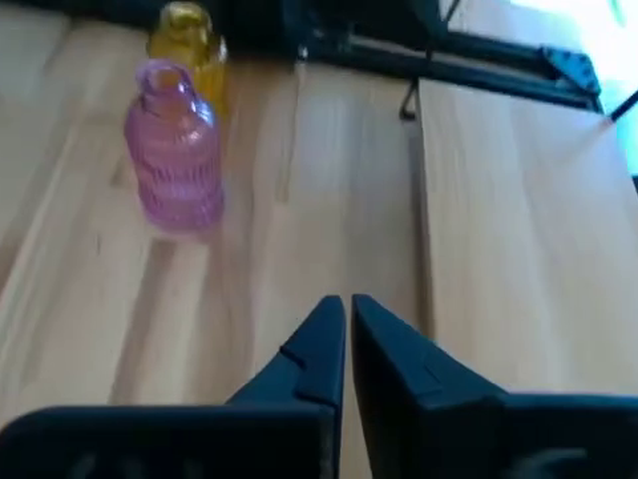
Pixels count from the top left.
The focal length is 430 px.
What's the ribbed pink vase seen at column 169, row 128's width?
5.6 centimeters
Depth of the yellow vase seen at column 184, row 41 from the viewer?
31.5 centimeters
